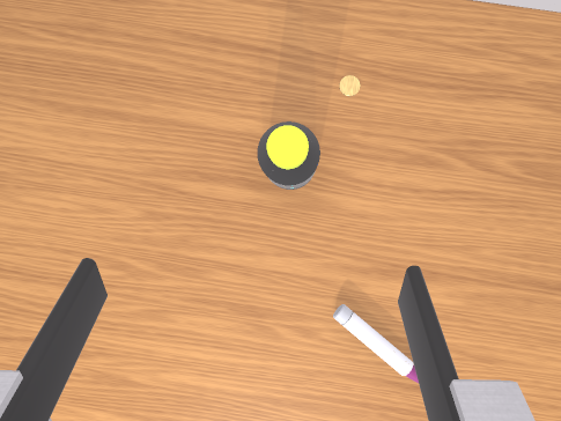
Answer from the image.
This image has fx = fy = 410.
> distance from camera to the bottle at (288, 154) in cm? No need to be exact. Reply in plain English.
The bottle at (288, 154) lies at roughly 29 centimetres from the camera.
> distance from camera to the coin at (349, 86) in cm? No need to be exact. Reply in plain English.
The coin at (349, 86) lies at roughly 40 centimetres from the camera.
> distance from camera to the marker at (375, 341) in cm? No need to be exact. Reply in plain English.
The marker at (375, 341) lies at roughly 38 centimetres from the camera.
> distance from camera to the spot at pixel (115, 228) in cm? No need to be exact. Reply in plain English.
The spot at pixel (115, 228) lies at roughly 41 centimetres from the camera.
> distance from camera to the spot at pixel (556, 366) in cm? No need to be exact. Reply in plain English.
The spot at pixel (556, 366) lies at roughly 39 centimetres from the camera.
